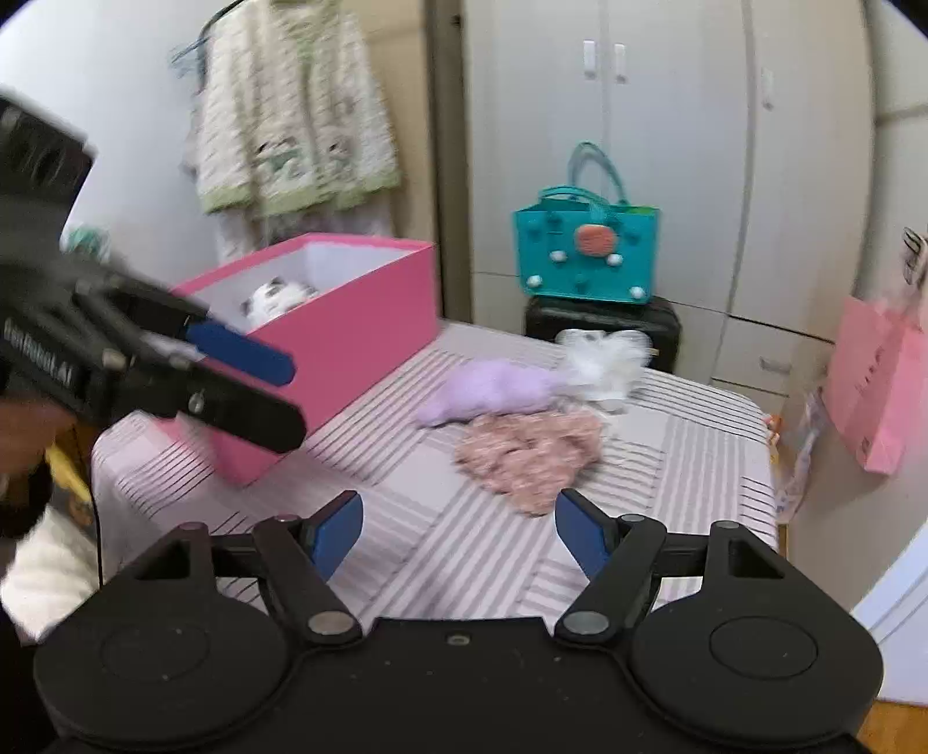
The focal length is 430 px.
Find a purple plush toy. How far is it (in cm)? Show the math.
Location: (497, 385)
Opposite edges: (431, 396), (560, 379)
Size in pixels = sqrt((560 - 431)^2 + (396 - 379)^2) = 130 px
Real size: about 10.8 cm
Distance from the camera = focal length * real size / size in pixels = 430 * 10.8 / 130 = 35.7 cm
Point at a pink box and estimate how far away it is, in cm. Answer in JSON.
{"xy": [372, 315], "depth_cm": 38.0}
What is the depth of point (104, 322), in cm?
9.7
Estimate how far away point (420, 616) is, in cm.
21.8
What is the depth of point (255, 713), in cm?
3.6
